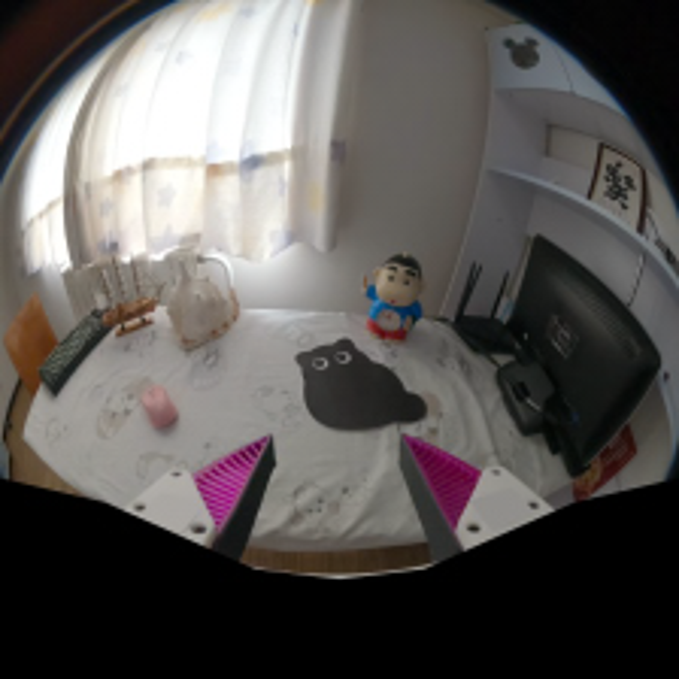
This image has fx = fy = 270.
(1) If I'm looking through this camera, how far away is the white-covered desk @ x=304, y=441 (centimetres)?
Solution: 45.0 centimetres
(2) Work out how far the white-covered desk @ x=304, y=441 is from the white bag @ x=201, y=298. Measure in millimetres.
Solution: 380 millimetres
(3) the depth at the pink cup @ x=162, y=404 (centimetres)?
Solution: 40.9 centimetres
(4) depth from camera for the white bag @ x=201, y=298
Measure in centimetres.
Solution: 53.6 centimetres
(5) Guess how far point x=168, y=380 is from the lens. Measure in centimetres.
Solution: 49.2 centimetres
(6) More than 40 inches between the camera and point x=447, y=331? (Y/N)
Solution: N
